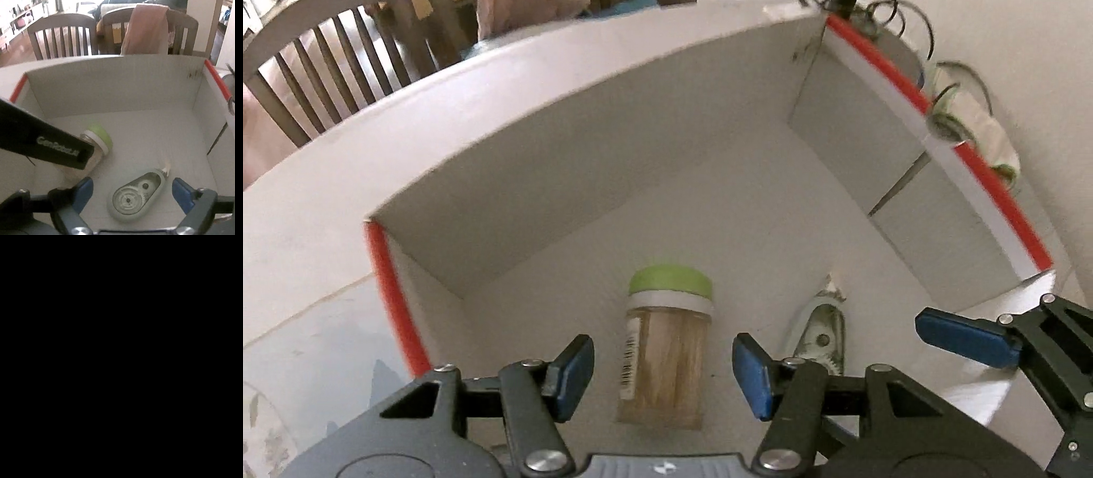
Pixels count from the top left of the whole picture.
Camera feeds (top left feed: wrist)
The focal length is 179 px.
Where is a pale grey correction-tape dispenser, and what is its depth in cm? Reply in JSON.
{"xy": [137, 196], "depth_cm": 21.8}
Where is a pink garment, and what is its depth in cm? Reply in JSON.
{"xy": [146, 27], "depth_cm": 71.7}
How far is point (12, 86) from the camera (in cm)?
38.8
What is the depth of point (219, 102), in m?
0.225
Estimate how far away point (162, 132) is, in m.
0.292
